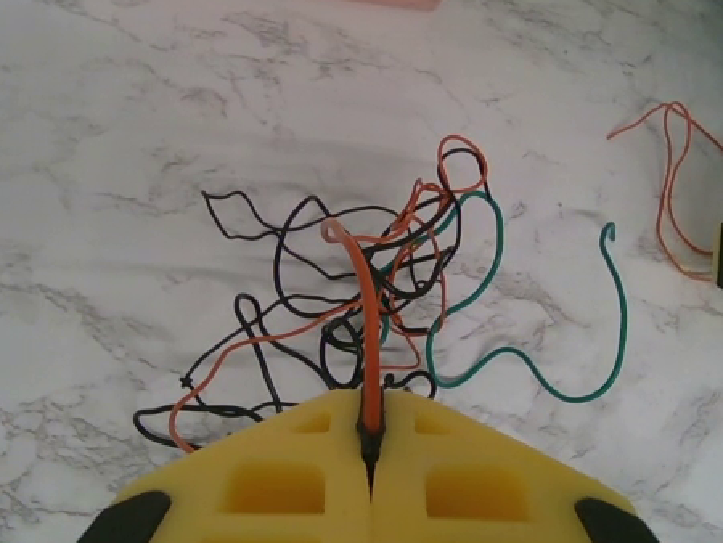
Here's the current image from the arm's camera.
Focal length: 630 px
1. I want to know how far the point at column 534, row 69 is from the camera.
39.0 cm
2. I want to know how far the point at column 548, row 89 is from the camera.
39.0 cm
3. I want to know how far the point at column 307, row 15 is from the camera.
36.1 cm
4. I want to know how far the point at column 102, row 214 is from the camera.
31.5 cm
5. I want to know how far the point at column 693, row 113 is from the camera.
41.3 cm
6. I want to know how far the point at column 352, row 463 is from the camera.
7.3 cm
